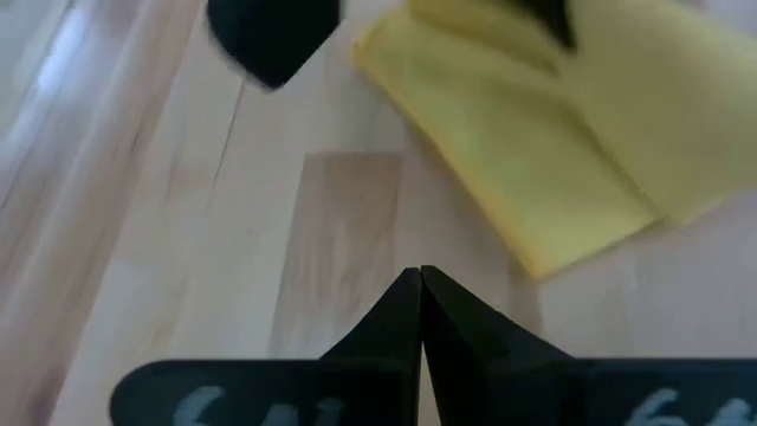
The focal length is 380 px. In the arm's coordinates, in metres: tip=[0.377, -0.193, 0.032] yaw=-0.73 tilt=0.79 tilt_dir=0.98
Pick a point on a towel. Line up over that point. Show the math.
Towel: pixel (544, 130)
Where the gripper would land: (423, 310)
Offset right in the picture ≈ 0.052 m
Offset up in the picture ≈ 0.065 m
Picture right, in the arm's axes = (cos(yaw), sin(yaw)) = (cos(-0.73), sin(-0.73)) = (0.745, -0.667)
Picture up, in the arm's axes = (-sin(yaw), cos(yaw)) = (0.667, 0.745)
Move = offset right × picture right + offset up × picture up = 0.052 × (0.745, -0.667) + 0.065 × (0.667, 0.745) = (0.082, 0.014) m
New position = tip + move = (0.377, -0.193) + (0.082, 0.014) = (0.459, -0.179) m
Distance to move = √(0.082² + 0.014²) = 0.083 m
Lined up already (within 0.02 m)? 0.083 ≥ 0.02, so no
